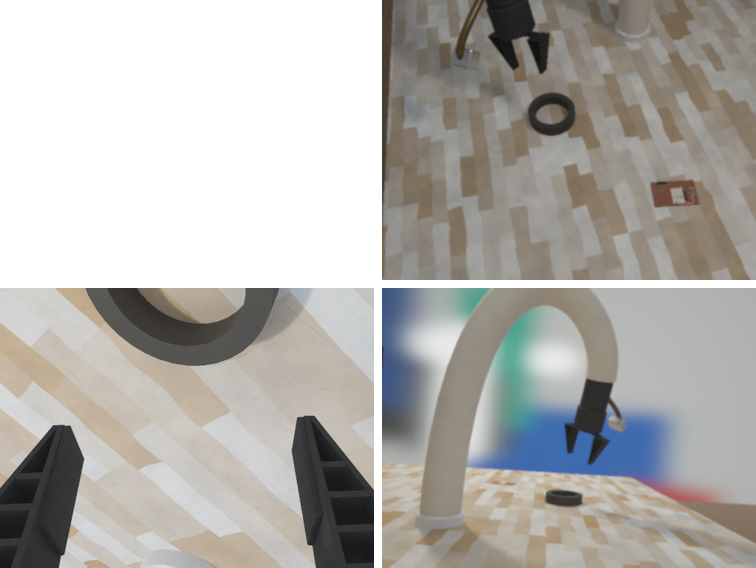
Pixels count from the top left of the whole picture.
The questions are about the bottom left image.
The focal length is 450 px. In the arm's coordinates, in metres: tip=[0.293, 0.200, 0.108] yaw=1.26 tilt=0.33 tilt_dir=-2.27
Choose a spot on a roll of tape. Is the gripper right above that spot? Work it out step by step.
Roll of tape: pixel (163, 328)
Where the gripper would land: (257, 290)
Error right in the image ≈ -0.056 m
Error up in the image ≈ -0.037 m
Image right, in the arm's axes = (cos(yaw), sin(yaw)) = (cos(1.26), sin(1.26)) = (0.306, 0.952)
Image up, in the arm's axes = (-sin(yaw), cos(yaw)) = (-0.952, 0.306)
Move = error right * image right + error up * image up = -0.056 * (0.306, 0.952) + (-0.037) * (-0.952, 0.306) = (0.018, -0.065) m
Target = tip + move = (0.293, 0.200) + (0.018, -0.065) = (0.311, 0.135) m
Length of the move = sqrt(0.018^2 + (-0.065)^2) = 0.067 m
Lined up (within 0.02 m)? 0.067 >= 0.02, so no
